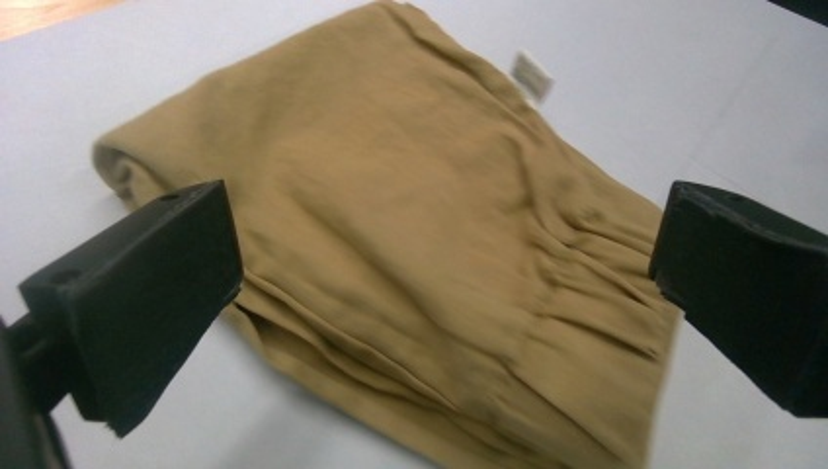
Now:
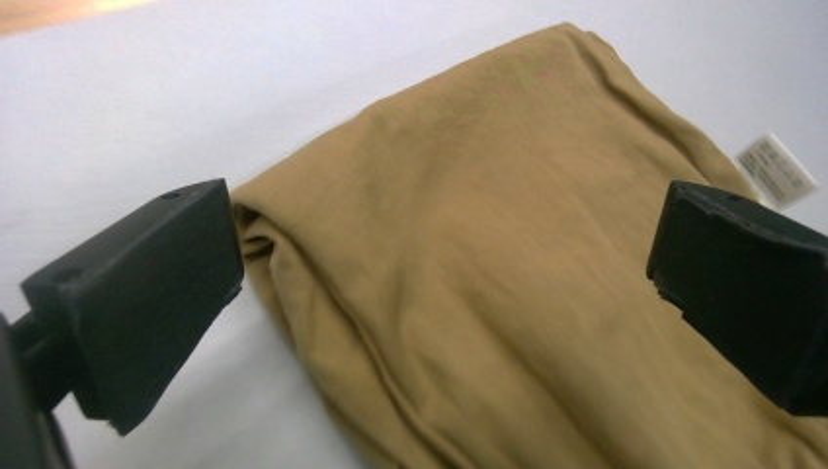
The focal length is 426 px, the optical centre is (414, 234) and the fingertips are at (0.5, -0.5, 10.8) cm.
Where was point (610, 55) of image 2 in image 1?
[418, 16]
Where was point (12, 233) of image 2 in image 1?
out of view
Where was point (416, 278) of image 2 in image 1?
[253, 188]
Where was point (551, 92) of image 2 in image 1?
[371, 50]
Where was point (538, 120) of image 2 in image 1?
[359, 71]
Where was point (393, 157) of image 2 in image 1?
[231, 108]
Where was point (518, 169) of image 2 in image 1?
[342, 107]
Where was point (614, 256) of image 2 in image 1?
[419, 158]
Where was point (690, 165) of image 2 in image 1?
[477, 84]
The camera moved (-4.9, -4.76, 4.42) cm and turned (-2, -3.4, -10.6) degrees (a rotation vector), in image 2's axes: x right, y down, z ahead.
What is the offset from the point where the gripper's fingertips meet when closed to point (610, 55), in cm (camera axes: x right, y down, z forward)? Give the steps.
Match in image 1: (418, 16)
Lens distortion: small
Corrected for the turn = (418, 16) rotated by (2, 3.4, 10.6) degrees = (486, 3)
Parallax in x = 486 - 610 = -124 px
Pixels from centre = 486 - 414 = 72 px
Depth = (focal length * move right - pixels from centre * move ahead) / parallax = (426 * (-4.9) - 72 * 4.42) / (-124) = (-2087.4 - 318.24) / (-124) = -2405.64 / (-124) = 19.4 cm
Right of the camera ~ 9.0 cm
Down from the camera ~ -8.3 cm
From the fingertips = (right, down, depth) - fingertips = (9.0, -8.3, 19.4) - (0.5, -0.5, 10.8) = (8.5, -7.8, 8.6) cm
If I closed now, would that point be between the fingertips? no
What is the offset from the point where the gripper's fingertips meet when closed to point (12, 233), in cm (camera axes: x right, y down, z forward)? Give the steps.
Match in image 1: out of view, so can't triangulate
Depth by eye ~ 12.6 cm
Right of the camera = (x - centre x) * depth / focal length = (12 - 414) * 12.6 / 426 = -11.9 cm
Down from the camera = (y - centre y) * depth / focal length = (233 - 234) * 12.6 / 426 = 0.0 cm
From the fingertips = (right, down, depth) - fingertips = (-11.9, 0.0, 12.6) - (0.5, -0.5, 10.8) = (-12.4, 0.5, 1.8) cm
If I closed now, would that point be between the fingertips? no
